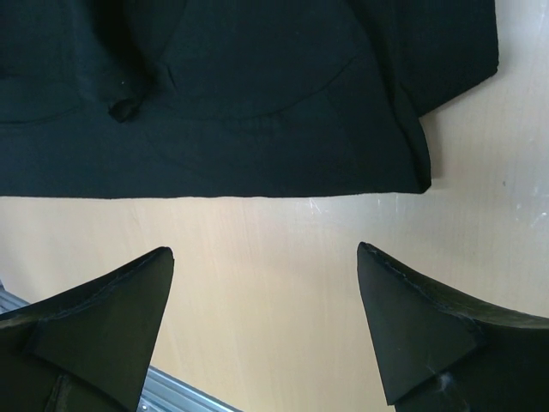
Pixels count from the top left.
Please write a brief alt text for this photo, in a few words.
Dark cloth on a pale wooden surface

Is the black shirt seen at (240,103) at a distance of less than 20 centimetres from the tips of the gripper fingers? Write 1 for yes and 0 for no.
1

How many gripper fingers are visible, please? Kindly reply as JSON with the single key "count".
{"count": 2}

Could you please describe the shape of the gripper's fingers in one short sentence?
They are wedge-like and taper towards their tips.

